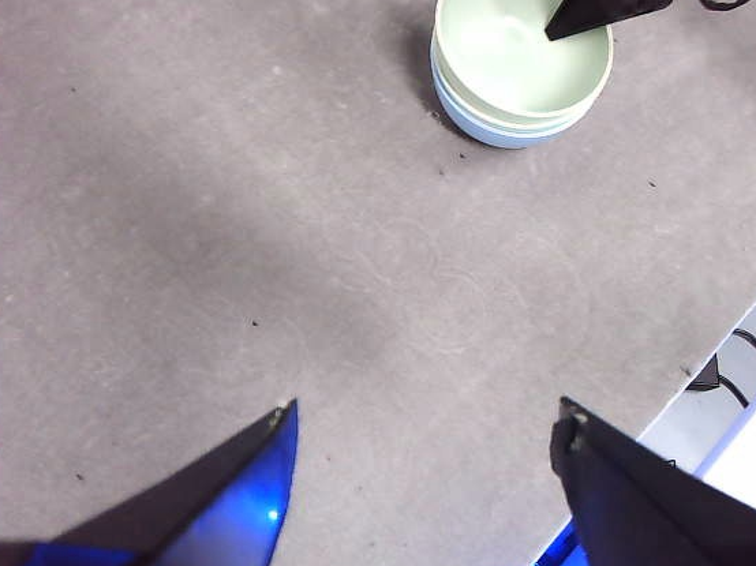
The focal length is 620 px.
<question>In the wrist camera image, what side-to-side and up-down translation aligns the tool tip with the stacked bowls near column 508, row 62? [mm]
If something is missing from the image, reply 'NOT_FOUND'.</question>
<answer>right by 67 mm; up by 73 mm</answer>
